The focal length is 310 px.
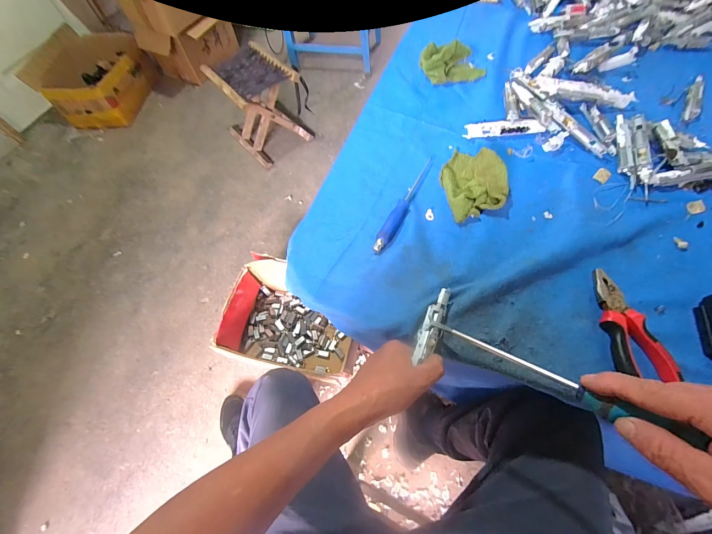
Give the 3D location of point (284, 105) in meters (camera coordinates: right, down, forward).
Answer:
(-0.359, -0.808, 1.541)

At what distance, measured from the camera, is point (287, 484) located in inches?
9.95

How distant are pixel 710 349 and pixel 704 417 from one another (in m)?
0.250

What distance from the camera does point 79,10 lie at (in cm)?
157.5

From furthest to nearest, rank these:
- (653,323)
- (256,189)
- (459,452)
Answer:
1. (256,189)
2. (459,452)
3. (653,323)

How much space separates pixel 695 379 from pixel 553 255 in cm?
19.5

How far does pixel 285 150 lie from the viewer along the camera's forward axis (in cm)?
140.6

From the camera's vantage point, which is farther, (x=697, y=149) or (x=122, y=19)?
(x=122, y=19)

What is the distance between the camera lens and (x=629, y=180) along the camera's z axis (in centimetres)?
45.4

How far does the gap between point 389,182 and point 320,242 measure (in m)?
0.149

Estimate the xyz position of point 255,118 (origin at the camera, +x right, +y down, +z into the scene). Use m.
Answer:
(-0.454, -0.667, 1.386)

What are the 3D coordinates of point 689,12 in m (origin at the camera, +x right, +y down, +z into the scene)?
(0.653, -0.498, 0.603)

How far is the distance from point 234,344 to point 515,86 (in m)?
0.941

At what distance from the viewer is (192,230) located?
123.3 cm

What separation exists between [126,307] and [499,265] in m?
1.238

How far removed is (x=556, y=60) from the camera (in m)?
0.574

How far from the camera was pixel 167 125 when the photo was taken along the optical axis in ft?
5.105

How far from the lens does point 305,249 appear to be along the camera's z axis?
17.24 inches

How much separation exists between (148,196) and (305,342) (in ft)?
3.192

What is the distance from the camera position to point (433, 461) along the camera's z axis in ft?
2.773

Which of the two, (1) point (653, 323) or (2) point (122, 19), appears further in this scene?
(2) point (122, 19)

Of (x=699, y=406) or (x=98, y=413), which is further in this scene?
(x=98, y=413)

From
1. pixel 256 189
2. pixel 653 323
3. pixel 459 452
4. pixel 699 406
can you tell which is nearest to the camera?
pixel 699 406
